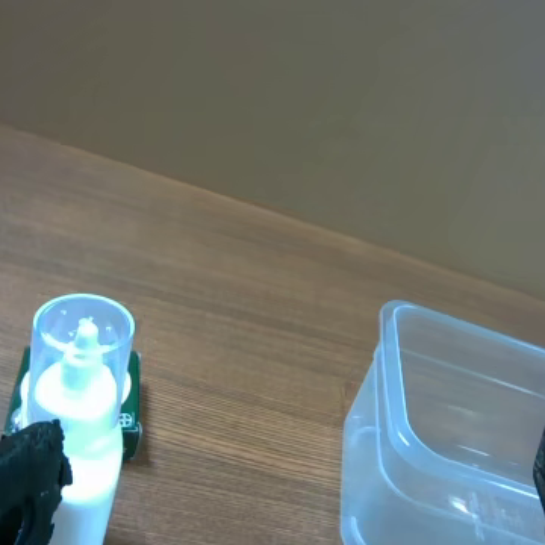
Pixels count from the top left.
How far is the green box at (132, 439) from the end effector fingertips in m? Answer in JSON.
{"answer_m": 0.198}
